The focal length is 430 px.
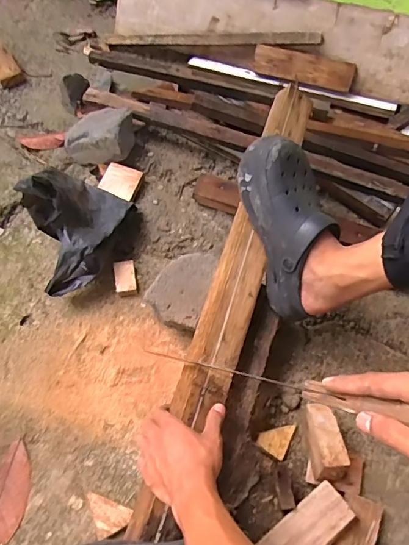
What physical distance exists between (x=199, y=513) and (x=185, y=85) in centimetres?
85.3

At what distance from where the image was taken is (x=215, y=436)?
523mm

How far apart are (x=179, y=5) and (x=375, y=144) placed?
56.5 cm

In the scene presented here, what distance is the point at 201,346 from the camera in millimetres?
589

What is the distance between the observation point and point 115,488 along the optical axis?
25.75 inches

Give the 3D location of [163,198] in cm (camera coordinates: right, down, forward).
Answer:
(-8.6, -15.7, 91.8)

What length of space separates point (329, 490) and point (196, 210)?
0.562m

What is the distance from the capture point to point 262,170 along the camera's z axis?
22.99 inches

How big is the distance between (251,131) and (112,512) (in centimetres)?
72.8

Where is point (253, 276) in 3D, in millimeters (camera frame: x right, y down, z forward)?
(72, 6, 633)

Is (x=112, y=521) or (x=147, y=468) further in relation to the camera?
(x=112, y=521)

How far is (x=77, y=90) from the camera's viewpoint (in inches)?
38.48

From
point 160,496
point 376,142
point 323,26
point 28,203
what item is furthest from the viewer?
point 323,26

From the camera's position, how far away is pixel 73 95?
97.2cm

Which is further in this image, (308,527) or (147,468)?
(308,527)

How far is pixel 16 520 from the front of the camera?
2.066 ft

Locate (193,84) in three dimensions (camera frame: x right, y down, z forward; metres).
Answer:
(-0.024, -0.415, 0.957)

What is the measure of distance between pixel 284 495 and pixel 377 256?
372 millimetres

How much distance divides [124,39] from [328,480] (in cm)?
106.3

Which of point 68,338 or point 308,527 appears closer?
point 308,527

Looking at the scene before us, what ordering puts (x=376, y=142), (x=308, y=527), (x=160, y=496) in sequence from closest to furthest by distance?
(x=160, y=496)
(x=308, y=527)
(x=376, y=142)

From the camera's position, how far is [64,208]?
708 mm

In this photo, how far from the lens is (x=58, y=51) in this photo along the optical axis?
43.46 inches
